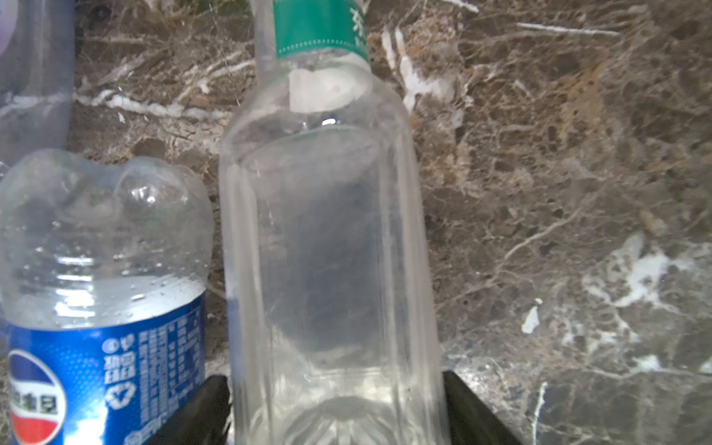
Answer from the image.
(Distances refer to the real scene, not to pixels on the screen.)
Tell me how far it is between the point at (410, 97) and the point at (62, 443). ~16.0 cm
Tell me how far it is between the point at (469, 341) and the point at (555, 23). ~12.9 cm
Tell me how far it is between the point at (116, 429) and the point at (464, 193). ~14.3 cm
